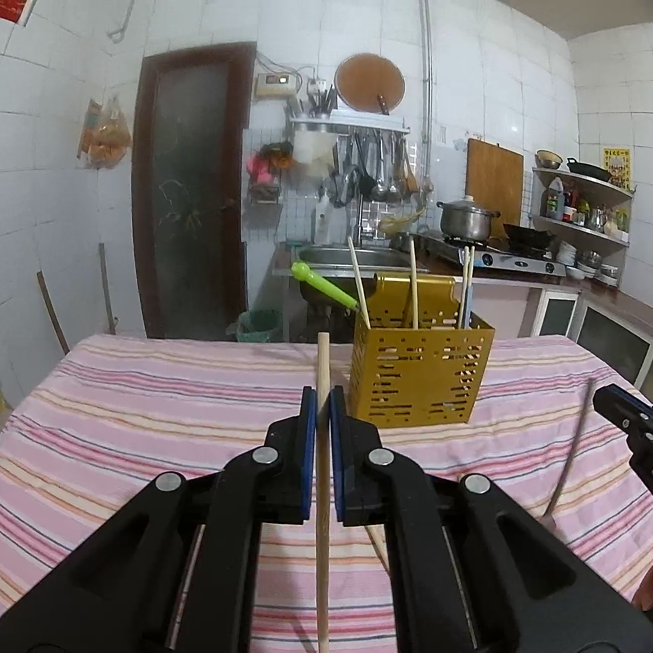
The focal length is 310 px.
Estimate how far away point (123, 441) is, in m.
0.276
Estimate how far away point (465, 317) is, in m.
0.361
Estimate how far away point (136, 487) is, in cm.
22.6
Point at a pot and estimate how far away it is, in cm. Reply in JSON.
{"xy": [465, 221], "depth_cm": 119.4}
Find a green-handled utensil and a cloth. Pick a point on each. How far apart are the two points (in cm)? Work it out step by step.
Green-handled utensil: at (301, 270), depth ≈ 32.0 cm
Cloth: at (125, 411), depth ≈ 32.0 cm
Offset across the image ≈ 27.9 cm
Depth offset = 32.0 - 32.0 = 0.0 cm
Total distance = √(offset across the image² + depth offset²) = √(27.9² + 0.0²) = 27.9 cm
